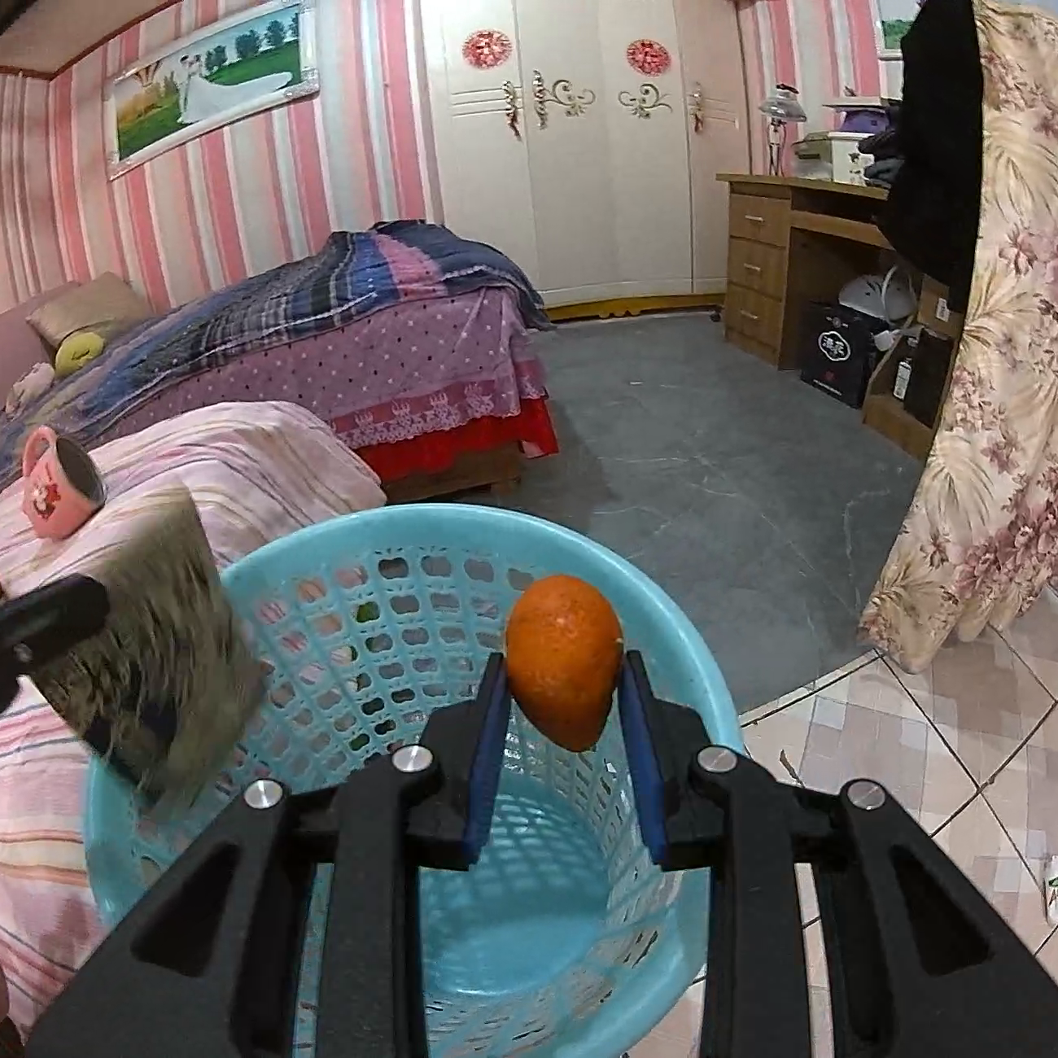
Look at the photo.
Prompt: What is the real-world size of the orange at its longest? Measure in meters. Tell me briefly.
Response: Best guess, 0.039 m.

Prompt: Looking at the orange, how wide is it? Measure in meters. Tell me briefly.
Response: About 0.027 m across.

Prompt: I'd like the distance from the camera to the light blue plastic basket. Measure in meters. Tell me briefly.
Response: Maybe 0.250 m.

